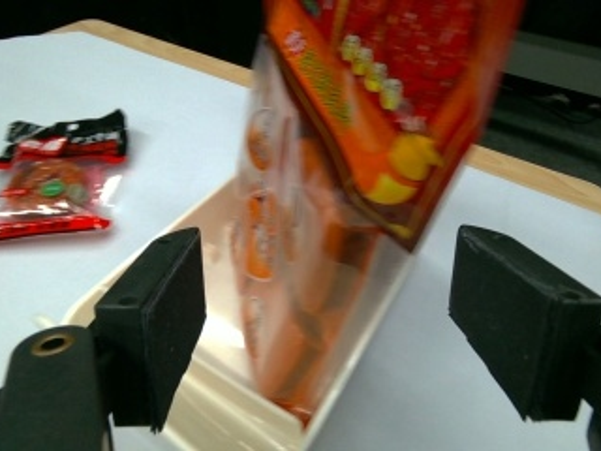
Input: 10 cm — is pixel (468,346) closer than that to the camera?
Output: no
Input: Pixel (517,128) is how far from the camera in cm? A rough figure will do.
Output: 171
Input: In this image, is pixel (134,64) over 110 cm away from the camera?
Output: no
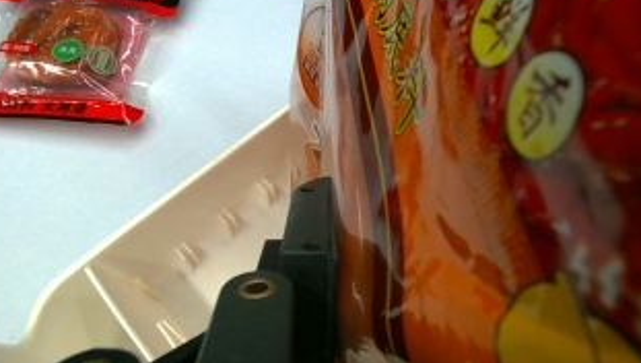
Input: 3 cm — is pixel (248,339) closer than that to the camera?
Output: no
Input: Pixel (176,223) is how far from the camera in cm? A rough figure will do.
Output: 20
Input: In this image, is pixel (180,1) over 10 cm away from the camera?
Output: yes
